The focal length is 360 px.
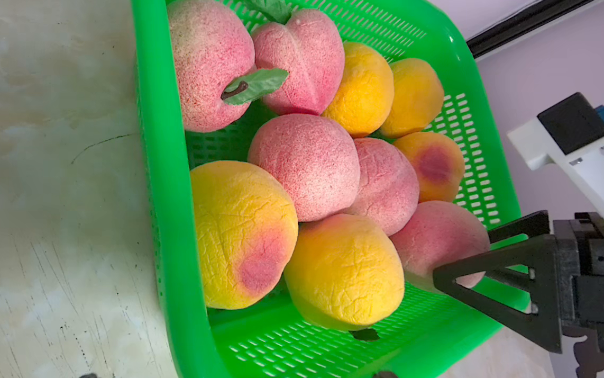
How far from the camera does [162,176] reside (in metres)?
0.12

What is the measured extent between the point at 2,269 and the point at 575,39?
2.922 ft

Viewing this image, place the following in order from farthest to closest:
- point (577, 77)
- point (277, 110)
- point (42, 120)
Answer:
1. point (577, 77)
2. point (277, 110)
3. point (42, 120)

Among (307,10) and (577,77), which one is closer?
(307,10)

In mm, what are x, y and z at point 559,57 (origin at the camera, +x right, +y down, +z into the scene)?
(447, -219, 746)

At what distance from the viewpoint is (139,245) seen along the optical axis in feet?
0.66

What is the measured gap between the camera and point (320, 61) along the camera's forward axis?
25.3 centimetres

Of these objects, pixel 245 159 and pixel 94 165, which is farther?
pixel 245 159

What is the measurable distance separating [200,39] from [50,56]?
93 mm

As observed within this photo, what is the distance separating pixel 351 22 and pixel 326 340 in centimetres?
23.1

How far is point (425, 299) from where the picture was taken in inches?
12.93

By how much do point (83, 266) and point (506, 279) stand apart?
28.5cm

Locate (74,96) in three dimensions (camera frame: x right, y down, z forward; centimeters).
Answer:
(-13.6, -5.2, 19.1)

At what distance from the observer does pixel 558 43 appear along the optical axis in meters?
0.75

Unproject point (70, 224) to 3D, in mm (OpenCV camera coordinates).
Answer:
(-127, 18, 174)

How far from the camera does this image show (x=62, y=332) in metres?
0.16

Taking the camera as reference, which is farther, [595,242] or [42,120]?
[595,242]

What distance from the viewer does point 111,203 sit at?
19.3 centimetres

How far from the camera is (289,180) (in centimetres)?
21.9

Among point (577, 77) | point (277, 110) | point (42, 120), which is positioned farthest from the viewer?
point (577, 77)

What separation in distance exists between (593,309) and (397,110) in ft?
0.64

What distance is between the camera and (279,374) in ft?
0.58

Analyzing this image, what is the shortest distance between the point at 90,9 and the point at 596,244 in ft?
1.13
